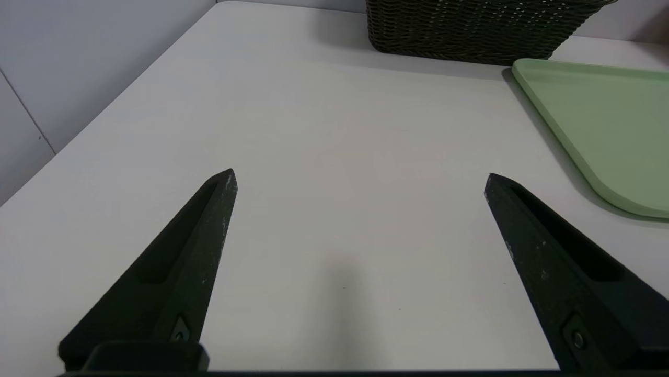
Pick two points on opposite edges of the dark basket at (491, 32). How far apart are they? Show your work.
Actual span ≈ 24.2 cm
Edge pixels: (368, 32), (572, 32)
Apparent span = 572 − 368 = 204 px
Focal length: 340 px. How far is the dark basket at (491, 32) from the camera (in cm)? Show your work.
Depth = focal length × actual span ÷ apparent span = 340 × 24.2 ÷ 204 = 40.3 cm
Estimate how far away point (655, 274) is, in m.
0.216
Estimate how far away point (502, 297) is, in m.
0.196
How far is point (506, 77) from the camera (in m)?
0.419
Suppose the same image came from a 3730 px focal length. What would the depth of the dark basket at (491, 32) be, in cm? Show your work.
Depth = focal length × actual span ÷ apparent span = 3730 × 24.2 ÷ 204 = 442.5 cm
